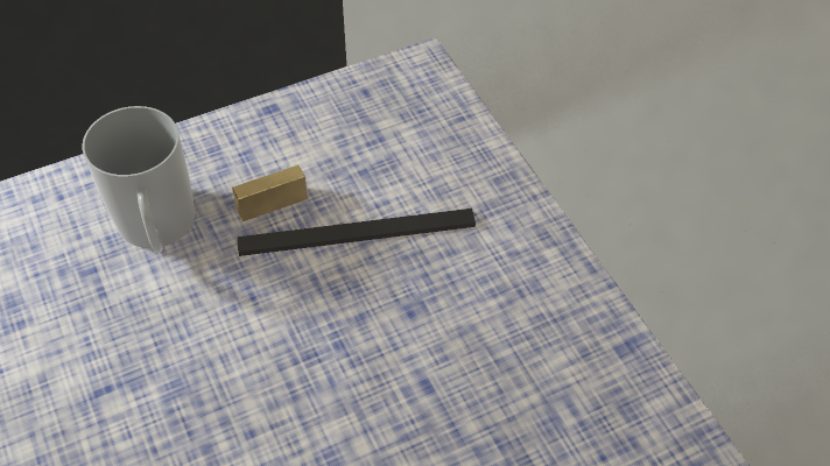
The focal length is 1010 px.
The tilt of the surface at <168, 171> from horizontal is 90 degrees.
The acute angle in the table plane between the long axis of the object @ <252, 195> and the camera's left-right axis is 25 degrees.
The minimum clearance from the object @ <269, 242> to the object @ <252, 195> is 1.0 inches.
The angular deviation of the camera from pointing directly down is 38 degrees.
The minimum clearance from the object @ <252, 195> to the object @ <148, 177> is 1.8 inches.
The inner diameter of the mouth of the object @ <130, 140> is 3.8 inches.
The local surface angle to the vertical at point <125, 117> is 0 degrees.
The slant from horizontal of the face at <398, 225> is 1 degree.
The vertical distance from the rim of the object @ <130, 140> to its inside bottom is 4.9 inches.
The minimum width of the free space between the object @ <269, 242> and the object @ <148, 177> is 2.3 inches.
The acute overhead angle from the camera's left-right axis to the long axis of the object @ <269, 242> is 9 degrees.
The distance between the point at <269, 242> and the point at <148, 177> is 6.3 inches.
